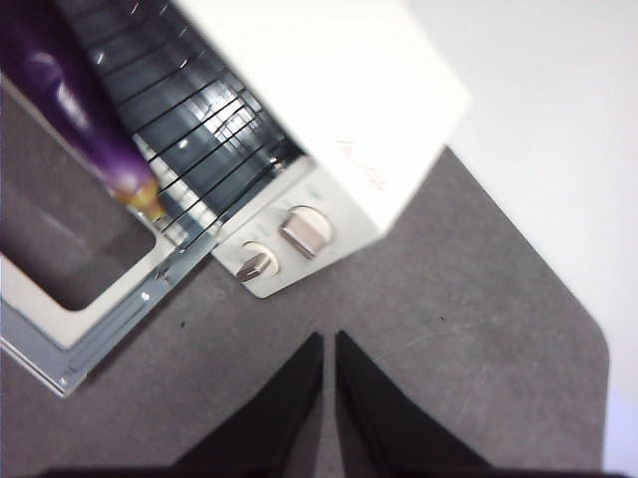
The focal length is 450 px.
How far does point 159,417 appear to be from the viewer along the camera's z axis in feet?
1.18

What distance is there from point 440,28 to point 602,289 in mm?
523

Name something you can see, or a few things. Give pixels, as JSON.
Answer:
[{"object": "eggplant", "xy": [80, 100]}]

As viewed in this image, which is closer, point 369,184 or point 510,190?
point 369,184

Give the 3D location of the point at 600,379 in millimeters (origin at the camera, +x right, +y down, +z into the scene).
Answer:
(467, 243, 770)

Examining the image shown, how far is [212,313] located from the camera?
0.41 meters

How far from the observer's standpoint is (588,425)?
2.301 ft

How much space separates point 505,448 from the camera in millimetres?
576

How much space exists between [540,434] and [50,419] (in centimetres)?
59.6

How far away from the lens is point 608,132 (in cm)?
62.0

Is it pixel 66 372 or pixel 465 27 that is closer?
pixel 66 372

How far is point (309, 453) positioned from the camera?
3.62 inches

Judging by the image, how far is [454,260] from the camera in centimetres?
65.4

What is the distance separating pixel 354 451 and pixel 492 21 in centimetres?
64.7

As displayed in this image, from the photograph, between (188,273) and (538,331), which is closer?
(188,273)

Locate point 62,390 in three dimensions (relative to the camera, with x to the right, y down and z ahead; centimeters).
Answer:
(-19.3, 11.2, 32.8)

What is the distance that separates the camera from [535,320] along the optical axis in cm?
71.9

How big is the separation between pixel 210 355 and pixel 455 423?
12.45 inches
